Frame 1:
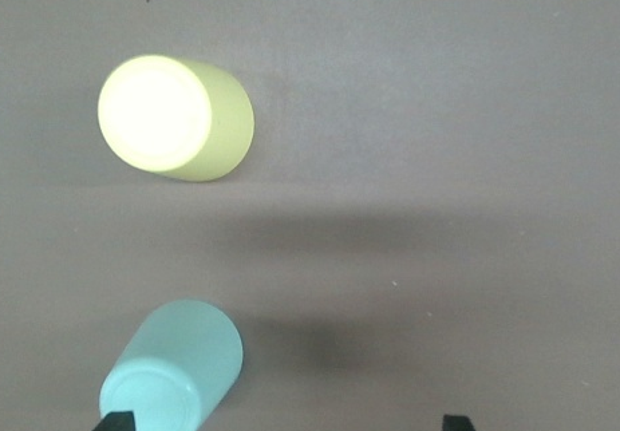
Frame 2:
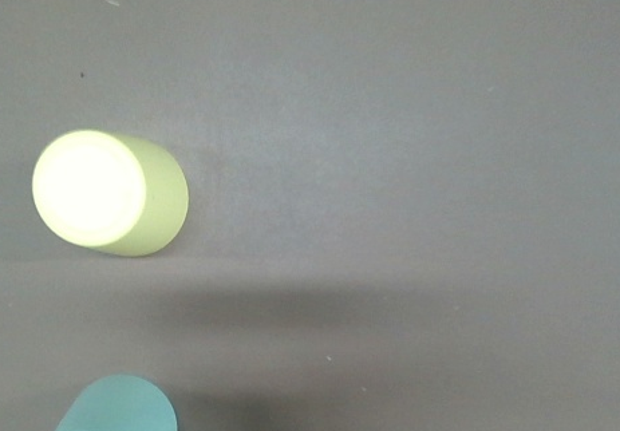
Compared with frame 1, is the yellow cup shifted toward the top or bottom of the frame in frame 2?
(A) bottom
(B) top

A

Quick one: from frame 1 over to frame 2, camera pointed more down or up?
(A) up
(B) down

A

